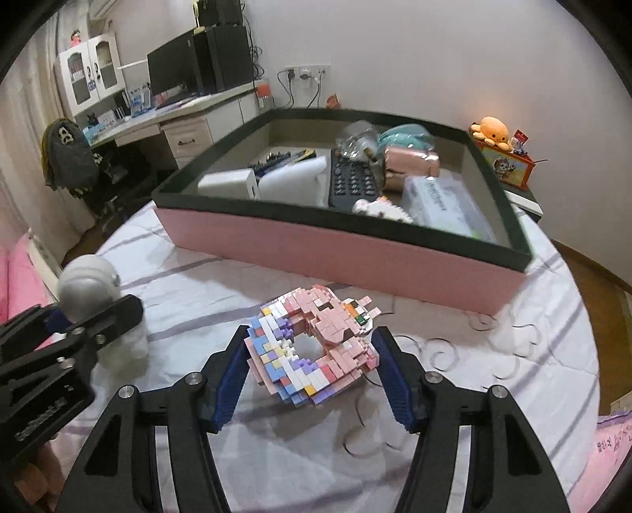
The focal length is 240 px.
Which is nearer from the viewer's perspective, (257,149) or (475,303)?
(475,303)

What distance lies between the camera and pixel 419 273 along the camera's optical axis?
0.431 ft

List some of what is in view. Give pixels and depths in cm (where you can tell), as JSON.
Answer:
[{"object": "rose-gold cylinder", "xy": [410, 166], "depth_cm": 19.2}, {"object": "remote control", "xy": [351, 183], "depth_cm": 20.5}, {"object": "clear plastic case", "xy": [442, 201]}, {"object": "pastel brick-built ring", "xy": [311, 347]}]

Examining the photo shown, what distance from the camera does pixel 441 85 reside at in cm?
77.6

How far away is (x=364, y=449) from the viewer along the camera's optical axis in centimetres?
9.9

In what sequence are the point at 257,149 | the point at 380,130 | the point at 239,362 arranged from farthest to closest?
the point at 257,149 > the point at 380,130 > the point at 239,362

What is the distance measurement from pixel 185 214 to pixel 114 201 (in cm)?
181.7

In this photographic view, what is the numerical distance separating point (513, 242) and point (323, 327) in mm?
137

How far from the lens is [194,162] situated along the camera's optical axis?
20.3 centimetres

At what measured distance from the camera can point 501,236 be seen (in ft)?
0.448

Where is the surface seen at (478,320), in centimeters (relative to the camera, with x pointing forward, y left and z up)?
(13.6, -11.5, -3.4)

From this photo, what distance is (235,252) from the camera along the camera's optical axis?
0.179m

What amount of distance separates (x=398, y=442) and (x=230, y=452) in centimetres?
9.0

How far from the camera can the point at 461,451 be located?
8.6 cm

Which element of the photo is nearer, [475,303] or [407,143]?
[475,303]

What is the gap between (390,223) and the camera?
0.118 m

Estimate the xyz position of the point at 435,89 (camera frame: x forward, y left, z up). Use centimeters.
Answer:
(80.9, -59.5, 86.6)

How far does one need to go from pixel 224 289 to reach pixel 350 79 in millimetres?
1260
